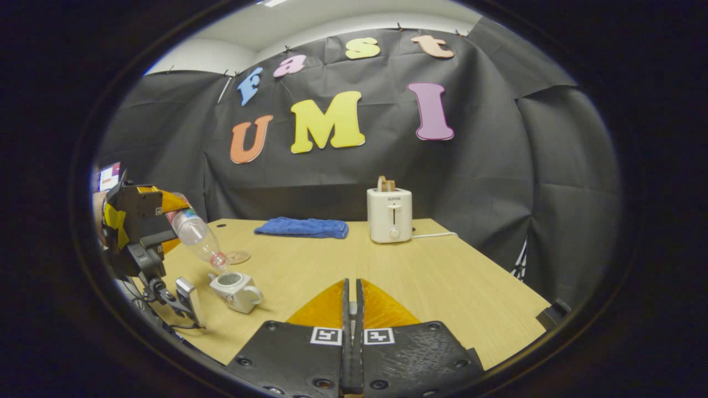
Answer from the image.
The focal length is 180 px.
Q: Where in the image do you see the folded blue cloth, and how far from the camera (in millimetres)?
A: (302, 227), 634 millimetres
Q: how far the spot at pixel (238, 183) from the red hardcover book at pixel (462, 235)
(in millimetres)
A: Not in view.
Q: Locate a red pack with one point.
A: Not found.
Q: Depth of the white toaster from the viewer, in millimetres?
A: About 486 millimetres.
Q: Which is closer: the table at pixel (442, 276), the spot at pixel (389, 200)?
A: The table at pixel (442, 276).
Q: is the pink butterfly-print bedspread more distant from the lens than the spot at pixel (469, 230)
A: No pink butterfly-print bedspread in view.
